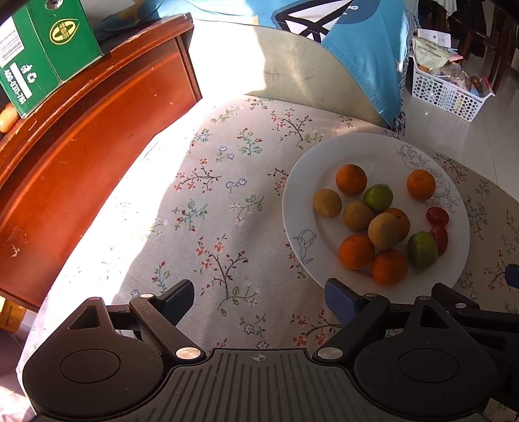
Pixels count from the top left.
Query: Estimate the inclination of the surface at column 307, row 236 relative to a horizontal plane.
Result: 13°
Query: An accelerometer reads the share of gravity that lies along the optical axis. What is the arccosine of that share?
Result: 33°
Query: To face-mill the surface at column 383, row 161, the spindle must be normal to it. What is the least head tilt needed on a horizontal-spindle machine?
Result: 76°
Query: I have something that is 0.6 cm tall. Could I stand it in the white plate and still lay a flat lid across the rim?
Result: Yes
